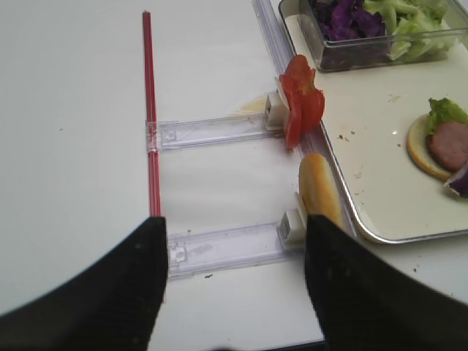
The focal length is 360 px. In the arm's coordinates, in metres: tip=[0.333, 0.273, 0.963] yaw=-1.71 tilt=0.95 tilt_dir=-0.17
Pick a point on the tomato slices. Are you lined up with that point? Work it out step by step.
Tomato slices: at (301, 109)
Where the gripper would land if lowered vertically: (226, 329)
Gap right in the image: about 0.067 m
Gap up in the image: about 0.173 m
Image right, in the arm's axes = (cos(yaw), sin(yaw)) = (cos(-1.71), sin(-1.71)) = (-0.139, -0.990)
Image up, in the arm's axes = (-sin(yaw), cos(yaw)) = (0.990, -0.139)
Move = gap right * image right + gap up * image up = 0.067 * (-0.139, -0.990) + 0.173 * (0.990, -0.139) = (0.162, -0.090) m
New position = tip + move = (0.333, 0.273) + (0.162, -0.090) = (0.495, 0.183) m
Distance to move = sqrt(0.162^2 + (-0.090)^2) = 0.185 m
Lined up (within 0.02 m)? 0.185 >= 0.02, so no
